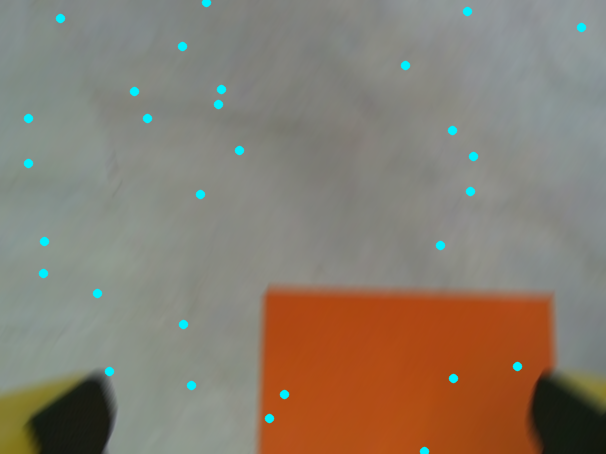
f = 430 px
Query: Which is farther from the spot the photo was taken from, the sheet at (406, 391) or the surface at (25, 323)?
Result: I think the sheet at (406, 391).
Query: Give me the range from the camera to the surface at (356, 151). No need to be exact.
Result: Depth: 25 cm.
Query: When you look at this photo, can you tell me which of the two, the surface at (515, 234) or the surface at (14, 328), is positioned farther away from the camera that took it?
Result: the surface at (515, 234)
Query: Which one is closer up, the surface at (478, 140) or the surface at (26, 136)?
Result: The surface at (26, 136) is closer to the camera.
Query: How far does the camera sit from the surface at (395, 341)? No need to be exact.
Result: Approximately 24 cm.
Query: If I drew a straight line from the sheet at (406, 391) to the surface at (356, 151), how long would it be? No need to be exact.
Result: Close to 14 cm.
